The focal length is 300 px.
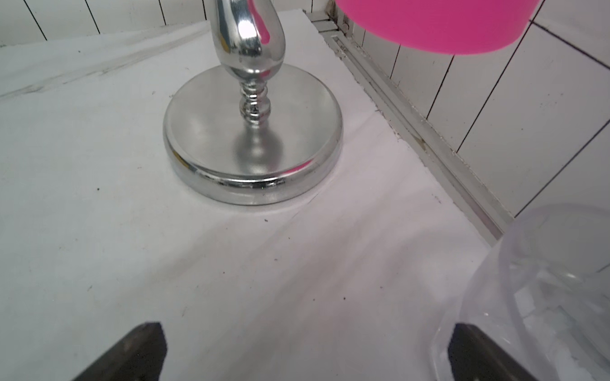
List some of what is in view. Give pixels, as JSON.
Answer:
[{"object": "silver glass rack", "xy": [253, 140]}, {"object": "clear glass", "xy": [588, 295]}]

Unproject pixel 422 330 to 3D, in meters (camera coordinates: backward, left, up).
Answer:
(-0.179, -0.067, -0.074)

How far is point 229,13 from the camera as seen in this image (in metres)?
0.18

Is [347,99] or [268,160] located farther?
[347,99]

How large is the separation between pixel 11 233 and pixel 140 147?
94 millimetres

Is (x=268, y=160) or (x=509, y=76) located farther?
(x=509, y=76)

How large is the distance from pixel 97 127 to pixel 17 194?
0.07 metres

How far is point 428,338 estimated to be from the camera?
0.579 ft

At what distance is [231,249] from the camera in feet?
0.66

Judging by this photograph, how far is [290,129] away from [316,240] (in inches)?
3.36

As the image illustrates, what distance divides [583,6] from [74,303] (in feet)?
1.21

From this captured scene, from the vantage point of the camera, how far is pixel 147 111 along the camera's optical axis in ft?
0.90

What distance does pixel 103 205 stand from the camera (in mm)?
216

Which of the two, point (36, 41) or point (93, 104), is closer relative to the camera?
point (93, 104)

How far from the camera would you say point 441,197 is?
0.24 meters

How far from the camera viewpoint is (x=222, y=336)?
172 mm

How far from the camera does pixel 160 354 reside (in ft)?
0.33

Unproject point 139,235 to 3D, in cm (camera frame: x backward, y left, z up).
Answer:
(-20.4, 10.9, -2.7)
